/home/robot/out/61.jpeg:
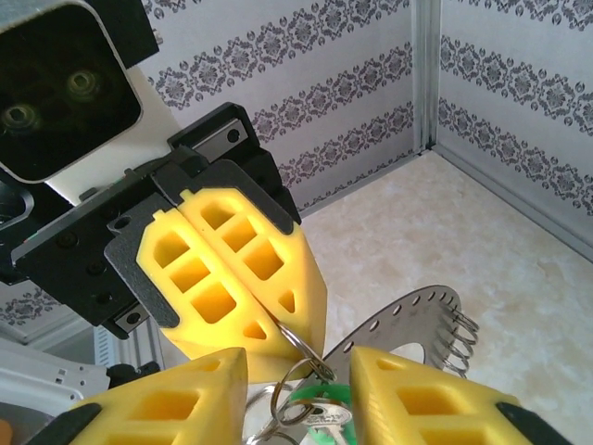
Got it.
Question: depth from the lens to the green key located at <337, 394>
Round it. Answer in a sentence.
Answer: The distance between the lens and the green key located at <337, 394> is 10 centimeters.

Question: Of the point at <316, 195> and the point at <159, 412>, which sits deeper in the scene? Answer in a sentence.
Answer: Of the point at <316, 195> and the point at <159, 412>, the more remote from the camera is the point at <316, 195>.

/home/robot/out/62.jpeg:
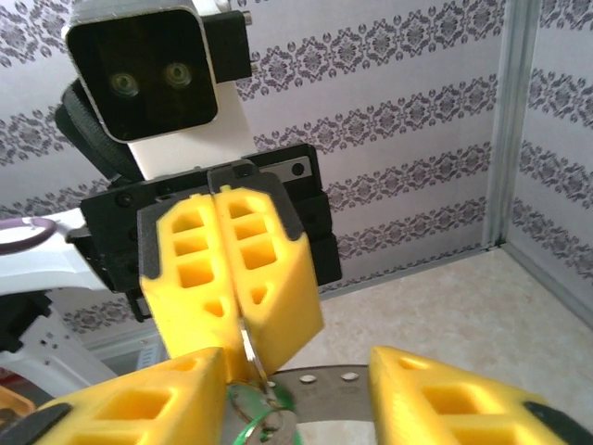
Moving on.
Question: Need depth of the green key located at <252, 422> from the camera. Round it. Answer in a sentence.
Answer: The camera is separated from the green key located at <252, 422> by 9 centimeters.

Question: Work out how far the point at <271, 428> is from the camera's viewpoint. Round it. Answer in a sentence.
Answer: Seen from the camera, the point at <271, 428> lies at a depth of 10 centimeters.

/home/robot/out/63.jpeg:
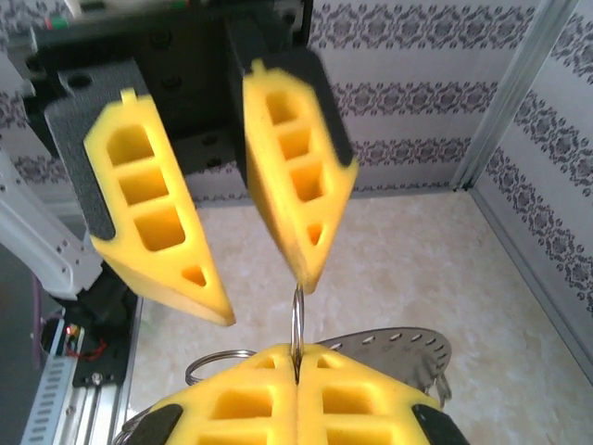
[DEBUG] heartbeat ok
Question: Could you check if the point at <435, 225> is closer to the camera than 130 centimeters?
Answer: Yes.

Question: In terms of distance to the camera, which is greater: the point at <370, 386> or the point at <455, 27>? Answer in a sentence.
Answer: Of the point at <370, 386> and the point at <455, 27>, the one sitting further away is the point at <455, 27>.

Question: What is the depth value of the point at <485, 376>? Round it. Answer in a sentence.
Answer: Seen from the camera, the point at <485, 376> lies at a depth of 57 centimeters.

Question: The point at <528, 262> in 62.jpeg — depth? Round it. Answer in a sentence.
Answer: Along the camera's viewing axis, the point at <528, 262> in 62.jpeg is 77 centimeters out.

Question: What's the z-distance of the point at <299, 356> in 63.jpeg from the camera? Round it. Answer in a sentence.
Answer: The camera sees the point at <299, 356> in 63.jpeg at a depth of 8 centimeters.

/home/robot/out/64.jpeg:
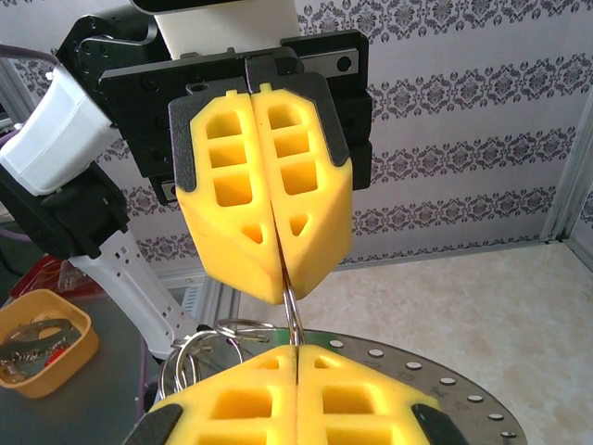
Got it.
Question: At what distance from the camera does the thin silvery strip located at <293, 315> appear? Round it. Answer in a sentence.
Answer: The estimated depth of the thin silvery strip located at <293, 315> from the camera is 10 centimeters.

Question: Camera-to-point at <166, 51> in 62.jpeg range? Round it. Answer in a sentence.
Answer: The range from the camera to the point at <166, 51> in 62.jpeg is 12 centimeters.

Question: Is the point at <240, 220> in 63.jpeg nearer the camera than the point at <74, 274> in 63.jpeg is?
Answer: No.

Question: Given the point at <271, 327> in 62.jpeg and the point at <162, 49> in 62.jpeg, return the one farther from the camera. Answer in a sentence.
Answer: For the point at <271, 327> in 62.jpeg versus the point at <162, 49> in 62.jpeg, the deeper object is the point at <162, 49> in 62.jpeg.

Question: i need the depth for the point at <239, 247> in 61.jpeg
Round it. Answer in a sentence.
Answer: In camera coordinates, the point at <239, 247> in 61.jpeg has a depth of 12 centimeters.

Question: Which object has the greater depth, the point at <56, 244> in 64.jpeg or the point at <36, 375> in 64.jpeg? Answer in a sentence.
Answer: Between the point at <36, 375> in 64.jpeg and the point at <56, 244> in 64.jpeg, the one that lies farther from the camera is the point at <36, 375> in 64.jpeg.

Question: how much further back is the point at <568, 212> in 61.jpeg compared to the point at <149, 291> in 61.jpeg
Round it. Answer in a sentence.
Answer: Along the optical axis, the point at <568, 212> in 61.jpeg is offset behind the point at <149, 291> in 61.jpeg by 52 centimeters.

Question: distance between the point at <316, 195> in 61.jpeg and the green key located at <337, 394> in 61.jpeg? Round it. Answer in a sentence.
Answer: The point at <316, 195> in 61.jpeg and the green key located at <337, 394> in 61.jpeg sit about 79 centimeters from each other.

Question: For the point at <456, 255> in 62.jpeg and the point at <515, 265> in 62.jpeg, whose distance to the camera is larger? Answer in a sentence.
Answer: Ranking the point at <456, 255> in 62.jpeg and the point at <515, 265> in 62.jpeg by depth, the farther comes out as the point at <456, 255> in 62.jpeg.

